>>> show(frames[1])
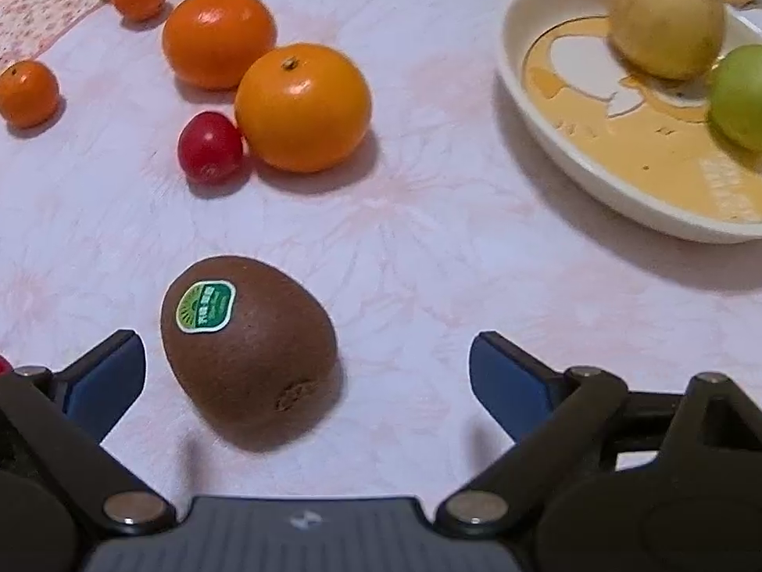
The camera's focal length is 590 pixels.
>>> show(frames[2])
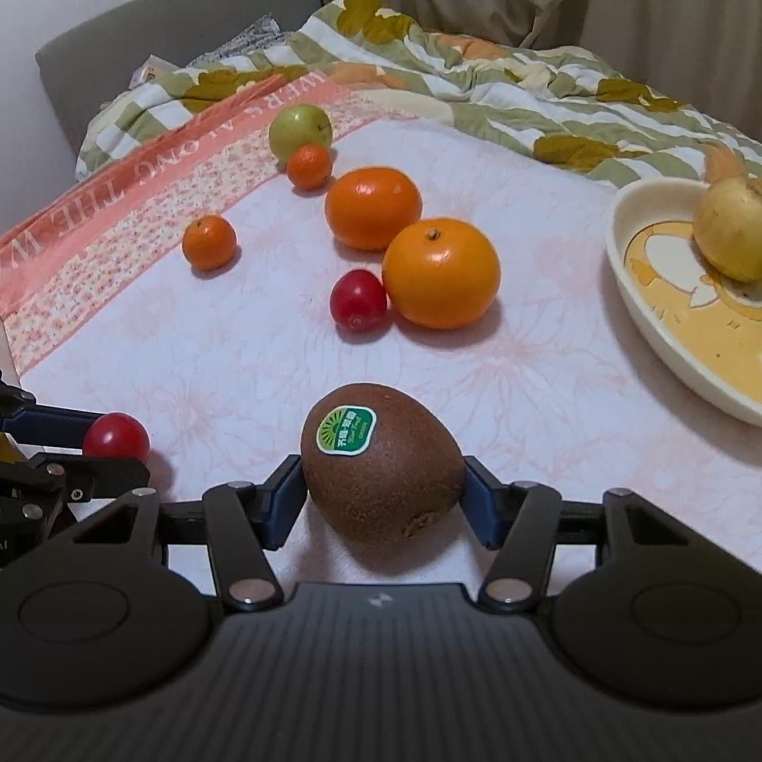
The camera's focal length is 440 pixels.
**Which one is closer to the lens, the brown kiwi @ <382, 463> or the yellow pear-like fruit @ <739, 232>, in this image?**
The brown kiwi.

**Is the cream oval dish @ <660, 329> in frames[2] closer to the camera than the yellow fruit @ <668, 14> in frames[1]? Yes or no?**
Yes.

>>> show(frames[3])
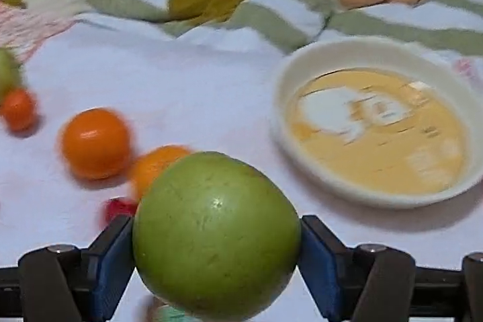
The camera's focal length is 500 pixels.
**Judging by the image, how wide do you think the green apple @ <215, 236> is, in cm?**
About 4.5 centimetres.

